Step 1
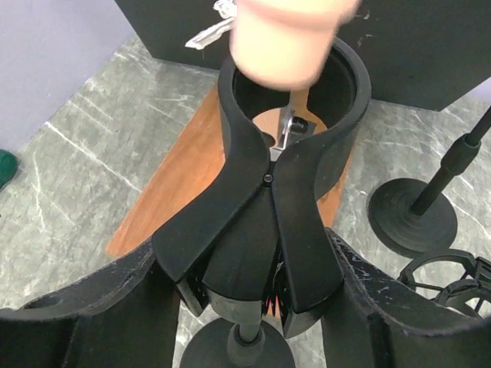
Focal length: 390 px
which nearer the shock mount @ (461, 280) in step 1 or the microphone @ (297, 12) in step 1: microphone
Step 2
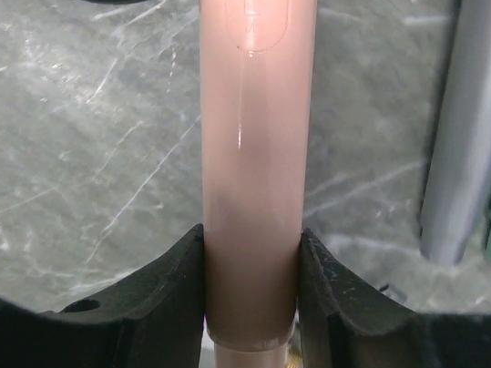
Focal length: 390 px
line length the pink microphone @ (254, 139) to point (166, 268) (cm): 4.0
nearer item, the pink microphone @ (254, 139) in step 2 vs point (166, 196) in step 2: pink microphone @ (254, 139) in step 2
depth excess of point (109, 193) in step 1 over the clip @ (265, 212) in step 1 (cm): 37.4
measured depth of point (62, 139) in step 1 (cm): 52.2
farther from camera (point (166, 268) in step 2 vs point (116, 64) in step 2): point (116, 64) in step 2
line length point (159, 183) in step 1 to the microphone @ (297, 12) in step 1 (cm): 41.3
